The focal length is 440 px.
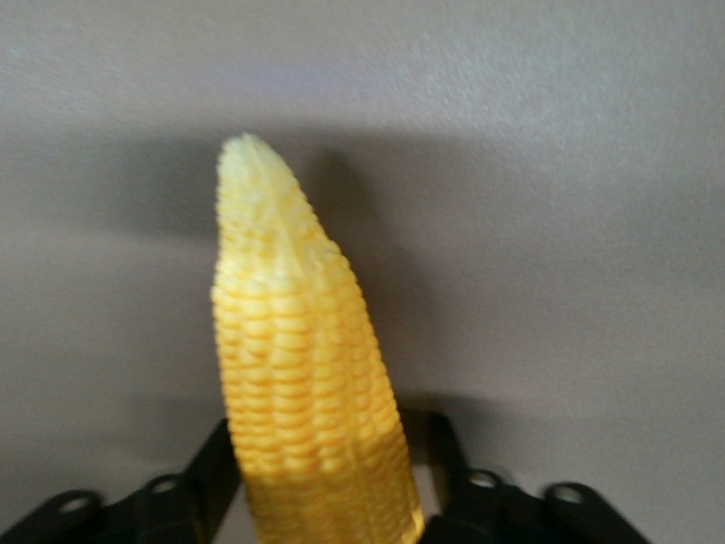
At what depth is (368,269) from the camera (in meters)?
0.134

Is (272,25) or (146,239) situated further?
(146,239)

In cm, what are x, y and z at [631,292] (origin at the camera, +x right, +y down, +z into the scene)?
(7.9, 0.6, 12.9)

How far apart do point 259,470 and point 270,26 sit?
0.118m

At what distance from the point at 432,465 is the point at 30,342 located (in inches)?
5.66

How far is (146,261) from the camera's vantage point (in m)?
0.138

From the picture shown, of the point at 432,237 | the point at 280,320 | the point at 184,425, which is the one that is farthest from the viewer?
the point at 184,425

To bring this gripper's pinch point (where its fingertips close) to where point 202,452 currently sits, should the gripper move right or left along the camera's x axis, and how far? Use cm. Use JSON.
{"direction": "left", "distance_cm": 3.8}

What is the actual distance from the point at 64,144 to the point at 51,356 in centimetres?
7.3

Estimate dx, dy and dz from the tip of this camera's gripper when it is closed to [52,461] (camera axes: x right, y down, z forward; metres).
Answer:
(-0.108, 0.012, 0.001)

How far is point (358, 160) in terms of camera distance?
0.124 metres

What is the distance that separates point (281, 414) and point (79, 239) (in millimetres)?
88

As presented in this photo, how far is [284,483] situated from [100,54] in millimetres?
128

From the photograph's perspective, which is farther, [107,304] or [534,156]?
[107,304]

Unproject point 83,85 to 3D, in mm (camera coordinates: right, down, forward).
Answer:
(-80, -54, 124)

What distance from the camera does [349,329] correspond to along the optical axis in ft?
0.371

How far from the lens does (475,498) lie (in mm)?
104

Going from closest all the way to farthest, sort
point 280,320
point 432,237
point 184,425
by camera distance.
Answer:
point 280,320, point 432,237, point 184,425

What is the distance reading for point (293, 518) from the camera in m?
0.117

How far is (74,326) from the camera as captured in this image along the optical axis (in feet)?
0.483

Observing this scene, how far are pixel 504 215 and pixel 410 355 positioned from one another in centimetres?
5.2

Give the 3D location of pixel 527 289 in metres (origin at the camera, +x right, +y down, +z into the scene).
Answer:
(0.048, 0.005, 0.131)

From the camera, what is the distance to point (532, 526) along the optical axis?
3.97 inches

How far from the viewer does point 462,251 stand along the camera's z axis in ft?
0.423

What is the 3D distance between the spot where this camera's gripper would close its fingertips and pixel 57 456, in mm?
106

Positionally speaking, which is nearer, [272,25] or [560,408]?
[272,25]
